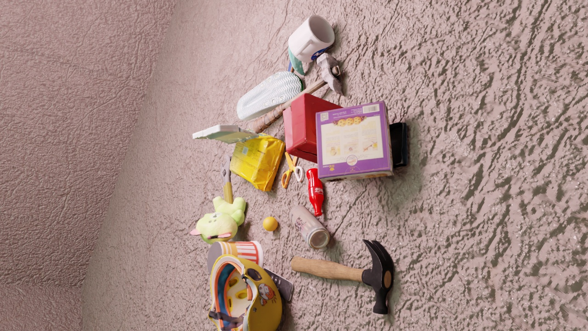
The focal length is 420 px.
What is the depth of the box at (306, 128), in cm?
95.4
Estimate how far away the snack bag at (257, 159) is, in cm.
128.1
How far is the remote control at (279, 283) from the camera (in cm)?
109.7
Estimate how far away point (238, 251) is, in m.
1.14
